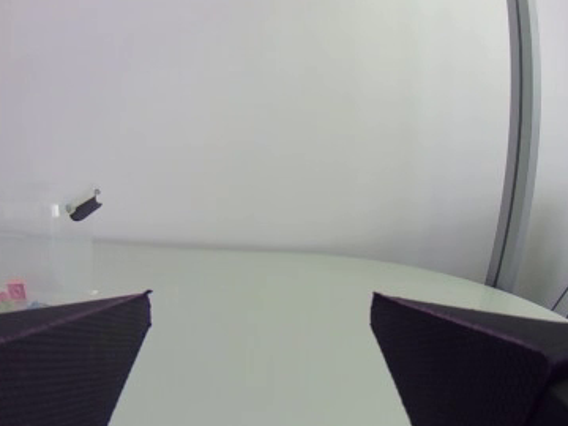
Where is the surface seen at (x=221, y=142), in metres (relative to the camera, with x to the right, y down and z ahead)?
(-0.136, -0.154, 0.767)

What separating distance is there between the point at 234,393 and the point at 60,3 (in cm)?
91.2

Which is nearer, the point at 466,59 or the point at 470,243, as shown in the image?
the point at 466,59

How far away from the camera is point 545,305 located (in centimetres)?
101.9

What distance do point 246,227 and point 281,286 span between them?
0.222 meters

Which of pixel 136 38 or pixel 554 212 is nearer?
pixel 136 38

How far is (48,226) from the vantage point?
1.111ft

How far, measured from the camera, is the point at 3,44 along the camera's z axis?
2.101 feet

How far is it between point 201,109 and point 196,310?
44.0cm

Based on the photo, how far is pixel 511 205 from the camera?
627mm

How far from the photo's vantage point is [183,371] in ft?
1.231

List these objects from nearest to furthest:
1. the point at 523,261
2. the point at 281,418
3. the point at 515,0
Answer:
the point at 281,418 < the point at 515,0 < the point at 523,261

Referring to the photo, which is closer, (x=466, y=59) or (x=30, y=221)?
(x=30, y=221)

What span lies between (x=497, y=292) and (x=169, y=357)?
2.009ft

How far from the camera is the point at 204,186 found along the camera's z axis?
2.569ft

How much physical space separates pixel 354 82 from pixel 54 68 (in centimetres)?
71.4

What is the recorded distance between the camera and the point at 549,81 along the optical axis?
84.8cm

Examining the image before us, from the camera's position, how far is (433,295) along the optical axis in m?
0.611

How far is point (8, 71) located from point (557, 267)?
1.789 m

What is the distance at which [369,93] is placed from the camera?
0.781 meters

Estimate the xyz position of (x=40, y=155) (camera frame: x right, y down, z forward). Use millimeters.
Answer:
(-589, -140, 718)

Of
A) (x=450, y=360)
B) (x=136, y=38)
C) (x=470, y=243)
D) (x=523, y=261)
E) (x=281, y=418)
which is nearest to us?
(x=450, y=360)

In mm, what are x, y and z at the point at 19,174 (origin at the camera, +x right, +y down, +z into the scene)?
(-660, -97, 719)
